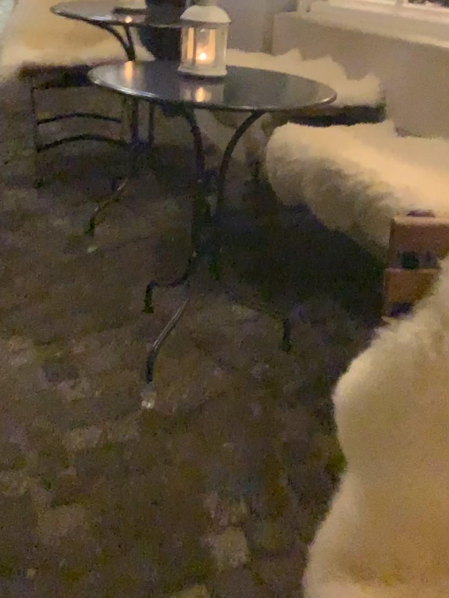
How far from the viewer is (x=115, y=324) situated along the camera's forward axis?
232 centimetres

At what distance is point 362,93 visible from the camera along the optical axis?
2.61 meters

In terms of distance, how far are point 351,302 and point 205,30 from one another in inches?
38.2

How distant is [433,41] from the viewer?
2.34 metres

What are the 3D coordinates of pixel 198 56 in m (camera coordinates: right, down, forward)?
(-0.06, -0.58, 1.89)

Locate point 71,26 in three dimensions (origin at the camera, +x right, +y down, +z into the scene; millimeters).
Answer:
(-647, -1150, 3330)

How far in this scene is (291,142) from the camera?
7.61ft

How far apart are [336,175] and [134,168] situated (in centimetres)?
154

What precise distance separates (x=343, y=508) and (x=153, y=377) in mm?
1161

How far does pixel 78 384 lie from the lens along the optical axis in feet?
6.79

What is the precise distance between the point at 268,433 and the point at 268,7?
2.09m

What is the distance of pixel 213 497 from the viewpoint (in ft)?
5.71

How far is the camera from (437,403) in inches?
35.9

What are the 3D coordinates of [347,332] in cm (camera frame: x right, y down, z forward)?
(36, 10, 231)

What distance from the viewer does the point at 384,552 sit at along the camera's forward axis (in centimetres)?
97

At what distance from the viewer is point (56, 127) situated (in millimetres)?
3901

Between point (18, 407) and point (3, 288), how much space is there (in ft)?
2.06

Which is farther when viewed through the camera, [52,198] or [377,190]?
[52,198]

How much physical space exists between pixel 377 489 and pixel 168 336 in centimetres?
137
